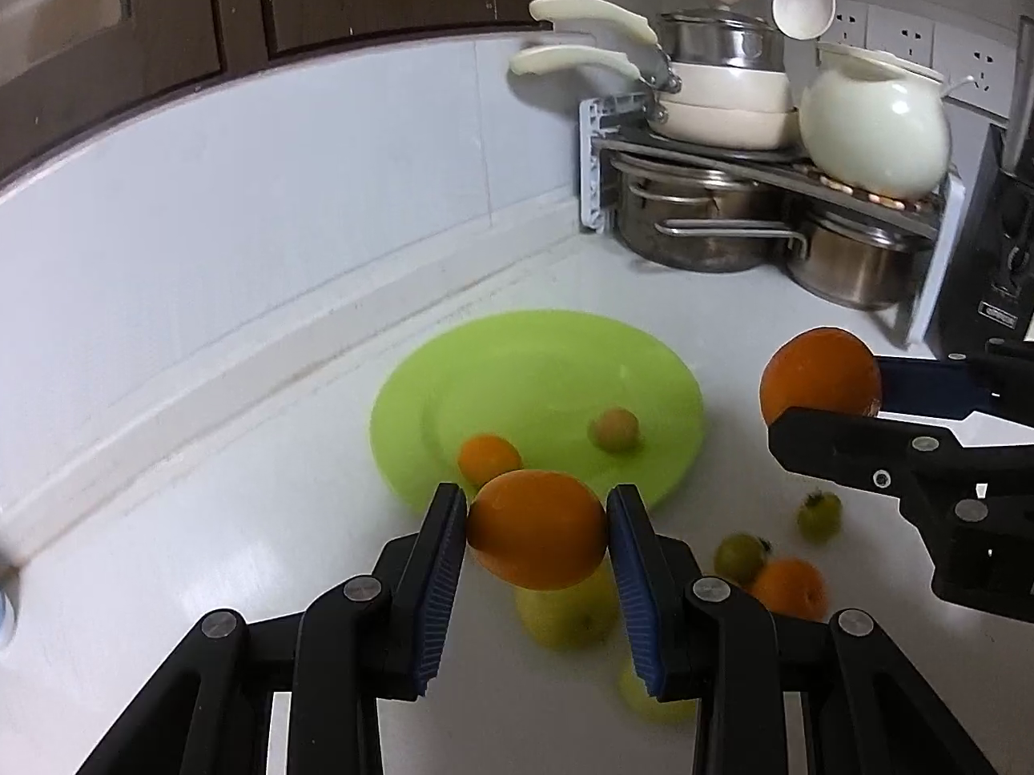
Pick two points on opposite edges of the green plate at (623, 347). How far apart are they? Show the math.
Physical size ≈ 22.6 cm
Opposite edges: (370, 413), (703, 405)
Size in pixels = √((703 − 370)² + (413 − 405)²) = 333 px
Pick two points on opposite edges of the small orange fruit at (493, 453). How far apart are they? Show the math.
Physical size ≈ 3.4 cm
Opposite edges: (460, 471), (513, 444)
Size in pixels = √((513 − 460)² + (471 − 444)²) = 59 px
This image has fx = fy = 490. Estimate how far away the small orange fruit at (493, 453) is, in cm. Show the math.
Depth = focal length × physical size ÷ size in pixels = 490 × 3.4 ÷ 59 = 28.2 cm
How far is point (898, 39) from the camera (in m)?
0.352
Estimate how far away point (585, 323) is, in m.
0.401
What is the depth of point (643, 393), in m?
0.343
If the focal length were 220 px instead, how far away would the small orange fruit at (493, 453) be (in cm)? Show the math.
Depth = focal length × physical size ÷ size in pixels = 220 × 3.4 ÷ 59 = 12.7 cm
